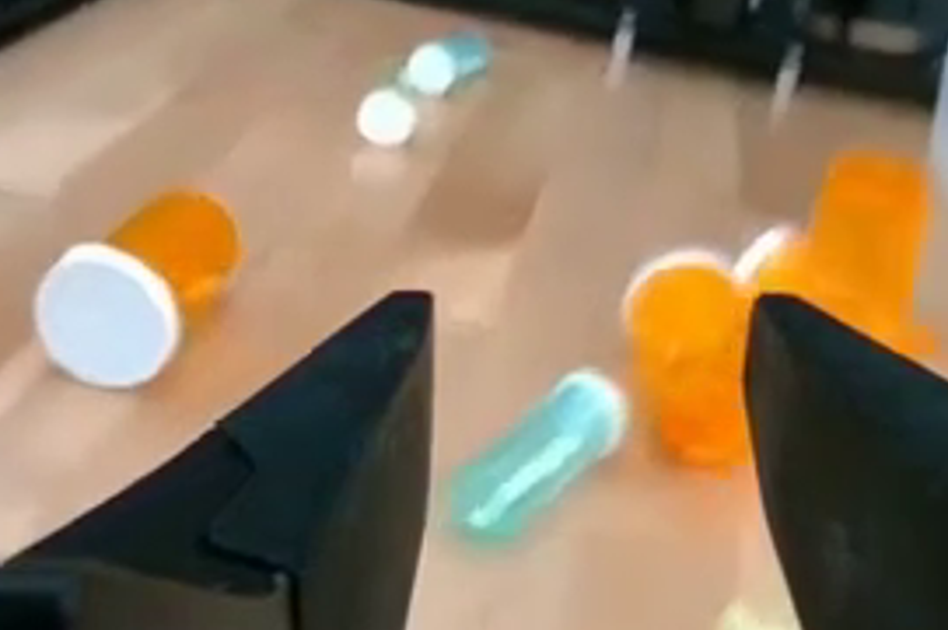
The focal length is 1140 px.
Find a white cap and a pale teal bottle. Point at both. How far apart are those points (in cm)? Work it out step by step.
White cap: pixel (110, 323), depth ≈ 35.2 cm
Pale teal bottle: pixel (505, 488), depth ≈ 32.3 cm
Offset in the image plane ≈ 13.0 cm
Depth offset = 35.2 − 32.3 = 2.9 cm
Straight-line distance = √(offset in the image plane² + depth offset²) = √(13.0² + 2.9²) = 13.3 cm
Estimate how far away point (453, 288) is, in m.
0.45
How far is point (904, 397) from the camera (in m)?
0.08
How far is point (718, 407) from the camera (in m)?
0.36
